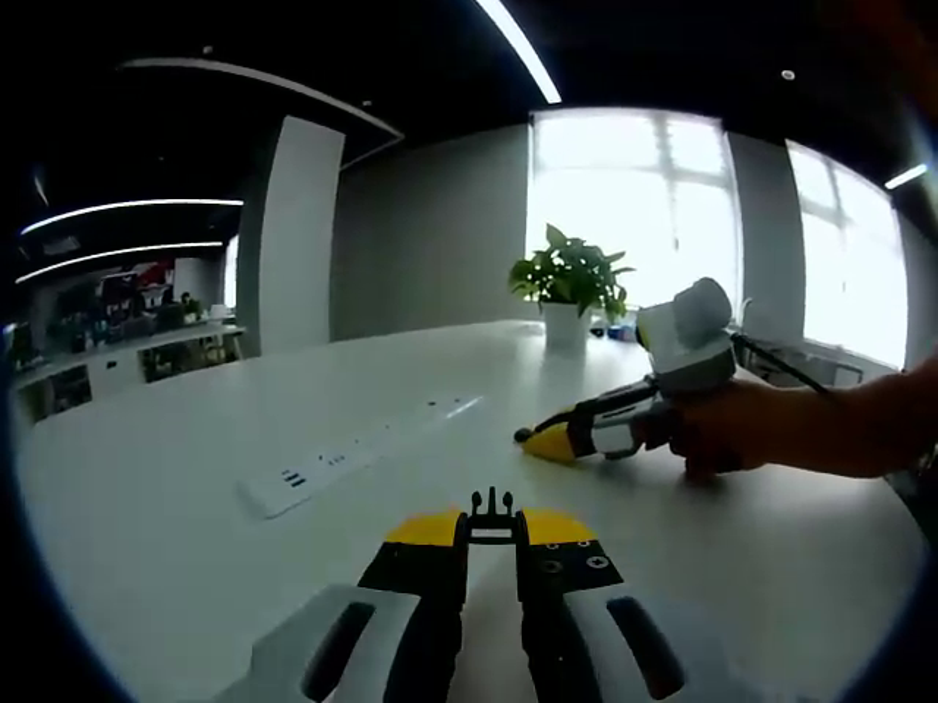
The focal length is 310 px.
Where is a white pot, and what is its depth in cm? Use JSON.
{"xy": [567, 330], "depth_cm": 84.9}
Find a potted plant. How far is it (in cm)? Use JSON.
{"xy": [567, 277], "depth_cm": 80.8}
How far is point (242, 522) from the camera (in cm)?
13.2
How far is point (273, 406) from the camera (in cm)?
32.4
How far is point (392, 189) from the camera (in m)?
2.523
